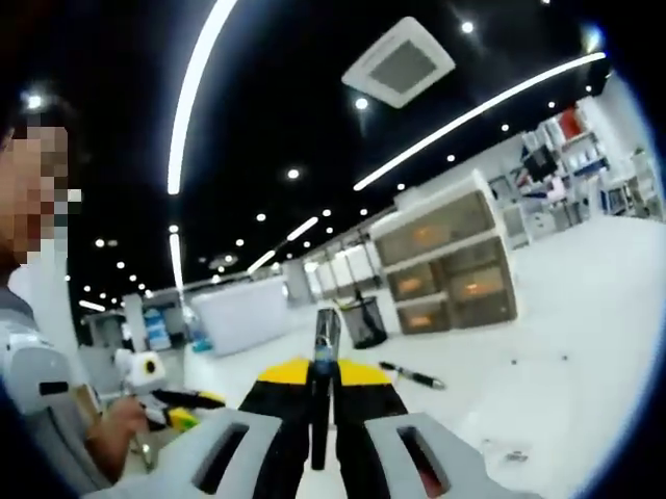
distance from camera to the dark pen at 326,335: 12 cm.
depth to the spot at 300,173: 343 cm.
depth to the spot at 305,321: 111 cm.
